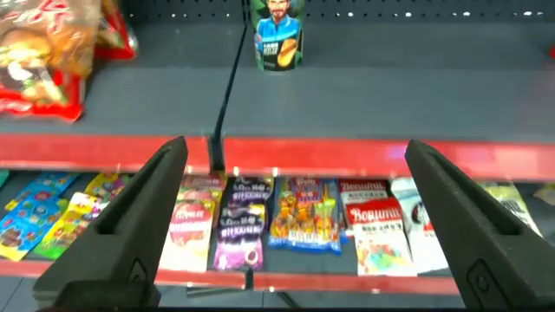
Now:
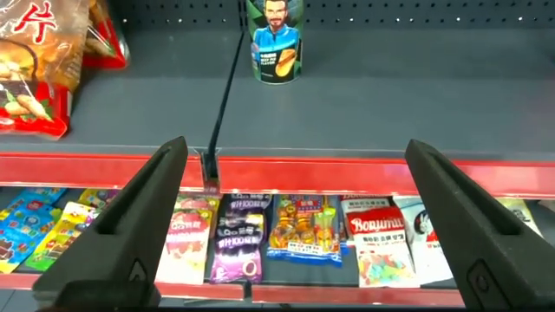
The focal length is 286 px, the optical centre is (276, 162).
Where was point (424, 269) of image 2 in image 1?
[421, 257]
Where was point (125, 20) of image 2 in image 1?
[132, 15]
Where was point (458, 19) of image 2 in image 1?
[454, 14]
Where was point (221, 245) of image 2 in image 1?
[224, 234]
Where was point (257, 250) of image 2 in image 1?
[258, 239]
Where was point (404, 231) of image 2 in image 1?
[402, 221]
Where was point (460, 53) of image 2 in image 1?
[454, 45]
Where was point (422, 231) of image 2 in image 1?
[419, 221]
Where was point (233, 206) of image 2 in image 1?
[235, 197]
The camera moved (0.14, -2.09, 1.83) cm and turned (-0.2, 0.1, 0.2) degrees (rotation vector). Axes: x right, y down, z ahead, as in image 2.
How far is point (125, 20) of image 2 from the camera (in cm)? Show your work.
Match in image 1: (132, 15)
Lens distortion: small
Without the rotation = (132, 15) rotated by (0.2, -0.1, -0.2) degrees = (131, 14)
Disparity in x = 131 - 125 = 6 px, too small to triangulate
Depth: about 49.0 cm
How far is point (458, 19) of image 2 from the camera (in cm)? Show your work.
Match in image 1: (454, 14)
Lens distortion: small
Without the rotation = (454, 14) rotated by (0.2, -0.1, -0.2) degrees = (453, 12)
Disparity in y = 12 - 19 = -7 px, too small to triangulate
Depth: about 45.9 cm
